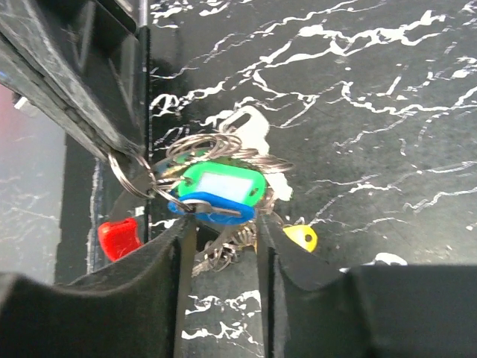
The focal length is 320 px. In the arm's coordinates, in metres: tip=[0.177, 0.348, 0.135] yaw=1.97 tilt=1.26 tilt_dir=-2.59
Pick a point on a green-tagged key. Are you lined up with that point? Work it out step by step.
Green-tagged key: at (232, 183)
Where the gripper would land if it went straight down: (224, 220)
Offset right in the picture ≈ 0.011 m
Offset up in the picture ≈ 0.013 m
Picture right, in the arm's axes = (cos(yaw), sin(yaw)) = (cos(1.97), sin(1.97)) = (-0.389, 0.921)
Picture up, in the arm's axes = (-sin(yaw), cos(yaw)) = (-0.921, -0.389)
Move = offset right * picture right + offset up * picture up = 0.011 * (-0.389, 0.921) + 0.013 * (-0.921, -0.389) = (-0.016, 0.005) m
Target = tip + move = (0.177, 0.348) + (-0.016, 0.005) = (0.161, 0.353) m
Distance to move = sqrt((-0.016)^2 + 0.005^2) = 0.017 m
Lined up (within 0.02 m)? 0.017 < 0.02, so yes
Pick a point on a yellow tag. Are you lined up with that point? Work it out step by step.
Yellow tag: at (300, 233)
Where the gripper would land if it went straight down: (224, 220)
Offset right in the picture ≈ 0.009 m
Offset up in the picture ≈ 0.014 m, after correcting for the viewing angle (in raw pixels, the point is below the landing spot)
Picture right, in the arm's axes = (cos(yaw), sin(yaw)) = (cos(1.97), sin(1.97)) = (-0.389, 0.921)
Picture up, in the arm's axes = (-sin(yaw), cos(yaw)) = (-0.921, -0.389)
Move = offset right * picture right + offset up * picture up = 0.009 * (-0.389, 0.921) + 0.014 * (-0.921, -0.389) = (-0.016, 0.003) m
Target = tip + move = (0.177, 0.348) + (-0.016, 0.003) = (0.161, 0.351) m
Distance to move = sqrt((-0.016)^2 + 0.003^2) = 0.016 m
Lined up (within 0.02 m)? 0.016 < 0.02, so yes
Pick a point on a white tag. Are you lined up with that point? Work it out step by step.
White tag: at (253, 130)
Where the gripper would land if it went straight down: (224, 220)
Offset right in the picture ≈ -0.028 m, after correcting for the viewing angle (in raw pixels, the point is right of the landing spot)
Offset up in the picture ≈ 0.112 m
Picture right, in the arm's axes = (cos(yaw), sin(yaw)) = (cos(1.97), sin(1.97)) = (-0.389, 0.921)
Picture up, in the arm's axes = (-sin(yaw), cos(yaw)) = (-0.921, -0.389)
Move = offset right * picture right + offset up * picture up = -0.028 * (-0.389, 0.921) + 0.112 * (-0.921, -0.389) = (-0.092, -0.069) m
Target = tip + move = (0.177, 0.348) + (-0.092, -0.069) = (0.085, 0.279) m
Distance to move = sqrt((-0.092)^2 + (-0.069)^2) = 0.115 m
Lined up (within 0.02 m)? 0.115 >= 0.02, so no
